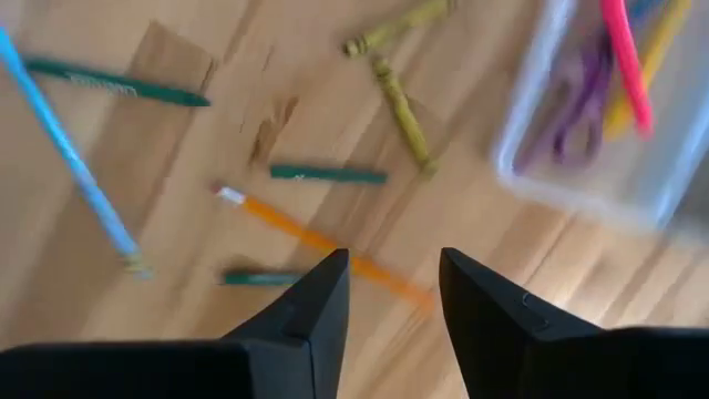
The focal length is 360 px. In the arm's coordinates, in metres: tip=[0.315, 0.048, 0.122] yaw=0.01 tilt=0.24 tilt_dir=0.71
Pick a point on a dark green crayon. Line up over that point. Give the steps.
Dark green crayon: at (126, 87)
Going straight down, the gripper lands at: (341, 187)
Error right in the picture: about -0.120 m
Error up in the picture: about 0.060 m
Picture right, in the arm's axes = (cos(yaw), sin(yaw)) = (cos(0.01), sin(0.01)) = (1.000, 0.010)
Picture up, in the arm's axes = (-sin(yaw), cos(yaw)) = (-0.010, 1.000)
Move = error right * picture right + error up * picture up = -0.120 * (1.000, 0.010) + 0.060 * (-0.010, 1.000) = (-0.121, 0.059) m
Target = tip + move = (0.315, 0.048) + (-0.121, 0.059) = (0.194, 0.107) m
Length of the move = sqrt((-0.121)^2 + 0.059^2) = 0.135 m
Already lined up (within 0.02 m)? 0.135 >= 0.02, so no
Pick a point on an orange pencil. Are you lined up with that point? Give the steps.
Orange pencil: at (366, 267)
Going straight down, the gripper lands at: (341, 187)
Error right in the picture: about 0.017 m
Error up in the picture: about -0.059 m
Picture right, in the arm's axes = (cos(yaw), sin(yaw)) = (cos(0.01), sin(0.01)) = (1.000, 0.010)
Picture up, in the arm's axes = (-sin(yaw), cos(yaw)) = (-0.010, 1.000)
Move = error right * picture right + error up * picture up = 0.017 * (1.000, 0.010) + (-0.059) * (-0.010, 1.000) = (0.018, -0.059) m
Target = tip + move = (0.315, 0.048) + (0.018, -0.059) = (0.333, -0.011) m
Length of the move = sqrt(0.018^2 + (-0.059)^2) = 0.062 m
Lined up (within 0.02 m)? 0.062 >= 0.02, so no
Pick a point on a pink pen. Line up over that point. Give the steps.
Pink pen: at (618, 32)
Going straight down, the gripper lands at: (341, 187)
Error right in the picture: about 0.175 m
Error up in the picture: about 0.098 m
Picture right, in the arm's axes = (cos(yaw), sin(yaw)) = (cos(0.01), sin(0.01)) = (1.000, 0.010)
Picture up, in the arm's axes = (-sin(yaw), cos(yaw)) = (-0.010, 1.000)
Move = error right * picture right + error up * picture up = 0.175 * (1.000, 0.010) + 0.098 * (-0.010, 1.000) = (0.174, 0.100) m
Target = tip + move = (0.315, 0.048) + (0.174, 0.100) = (0.489, 0.148) m
Length of the move = sqrt(0.174^2 + 0.100^2) = 0.201 m
Already lined up (within 0.02 m)? 0.201 >= 0.02, so no
